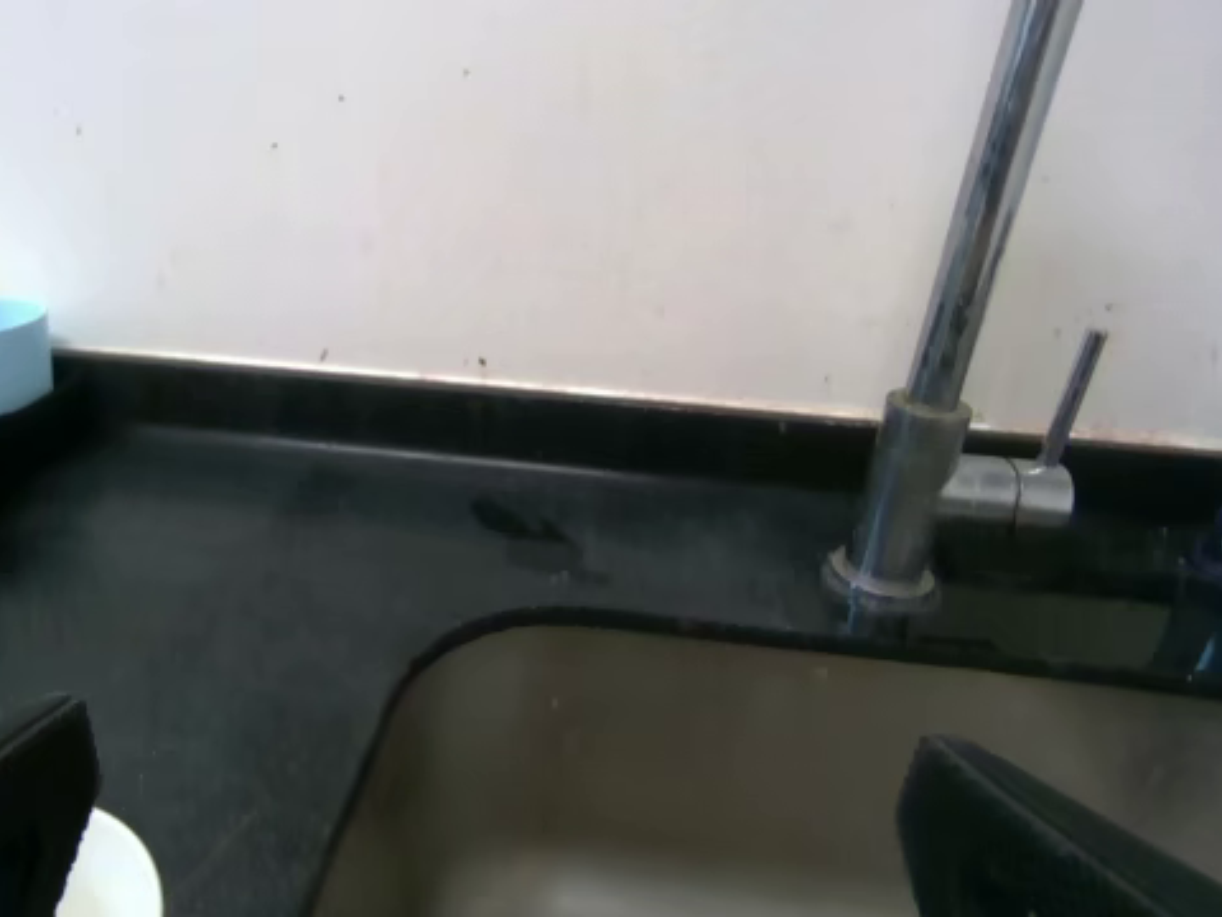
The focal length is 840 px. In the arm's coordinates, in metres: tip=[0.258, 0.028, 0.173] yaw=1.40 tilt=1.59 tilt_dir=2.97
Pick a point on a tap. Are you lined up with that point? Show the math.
Tap: at (948, 334)
Where the gripper would land, going straight down: below the picture
Error right in the picture: about 0.189 m
Error up in the picture: about 0.276 m
Picture right, in the arm's axes = (cos(yaw), sin(yaw)) = (cos(1.40), sin(1.40)) = (0.170, 0.985)
Picture up, in the arm's axes = (-sin(yaw), cos(yaw)) = (-0.985, 0.170)
Move = error right * picture right + error up * picture up = 0.189 * (0.170, 0.985) + 0.276 * (-0.985, 0.170) = (-0.240, 0.233) m
Goal = tip + move = (0.258, 0.028) + (-0.240, 0.233) = (0.018, 0.261) m
Length of the move = sqrt((-0.240)^2 + 0.233^2) = 0.334 m
Lined up (within 0.02 m)? 0.334 >= 0.02, so no
